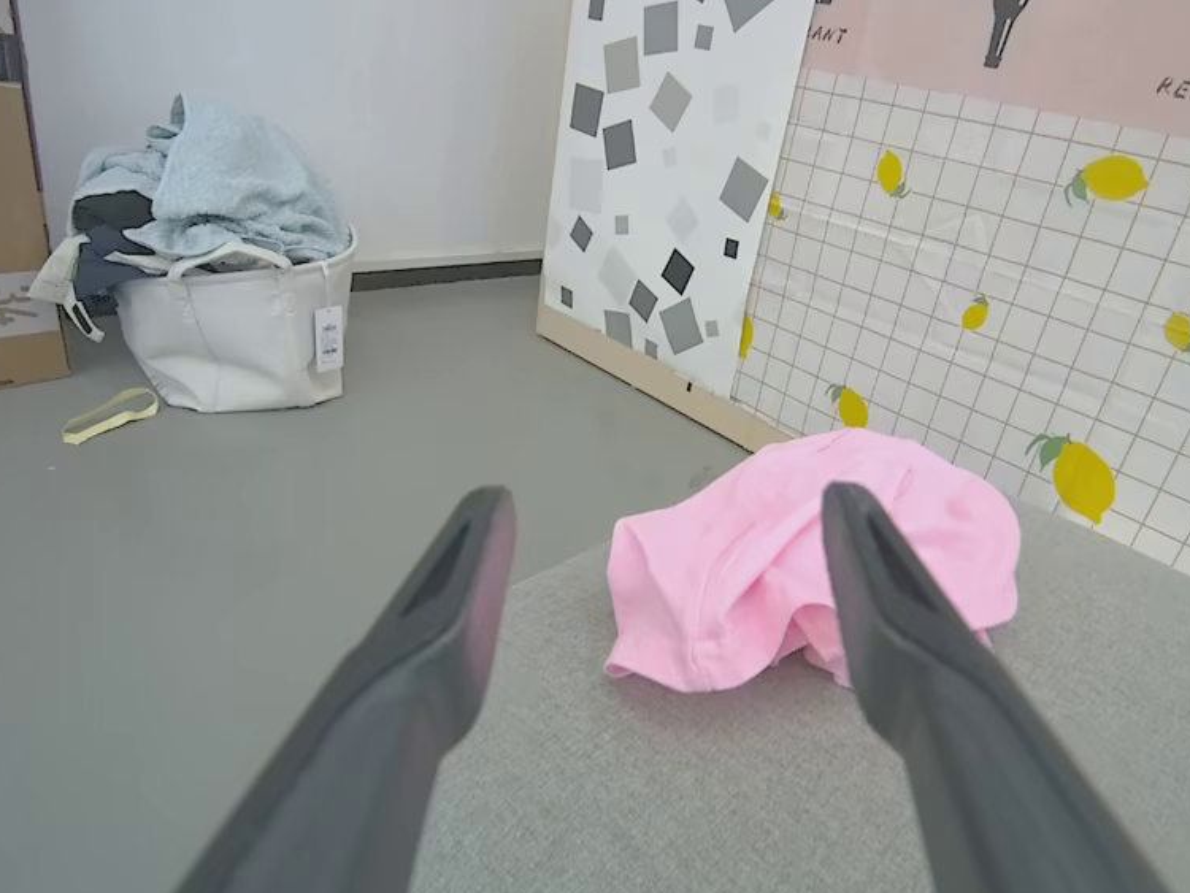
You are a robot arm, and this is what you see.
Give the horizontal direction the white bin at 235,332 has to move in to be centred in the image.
right

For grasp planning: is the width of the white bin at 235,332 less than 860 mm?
yes

